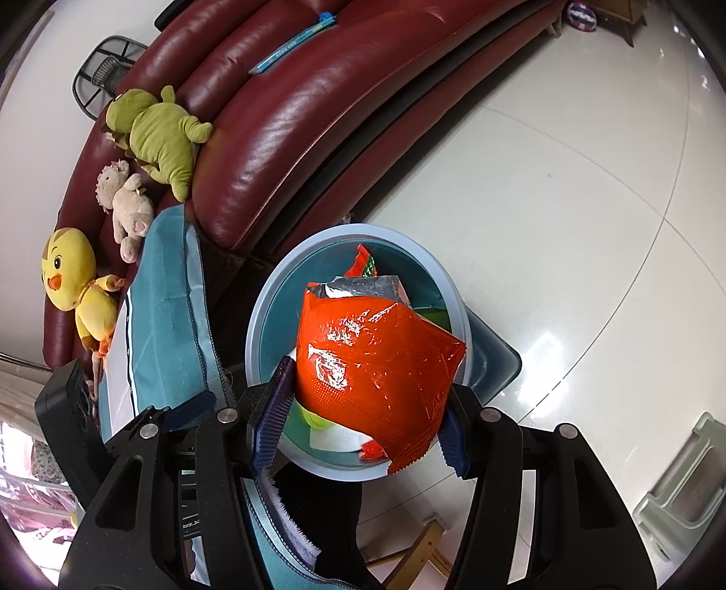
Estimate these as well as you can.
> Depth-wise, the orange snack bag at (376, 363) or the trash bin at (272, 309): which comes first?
Pretty sure it's the orange snack bag.
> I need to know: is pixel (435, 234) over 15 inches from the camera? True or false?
True.
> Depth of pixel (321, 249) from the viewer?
About 11.2 inches from the camera.
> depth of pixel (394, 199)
Approximately 30.5 inches.
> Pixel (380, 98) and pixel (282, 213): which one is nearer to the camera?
Pixel (380, 98), by the look of it.
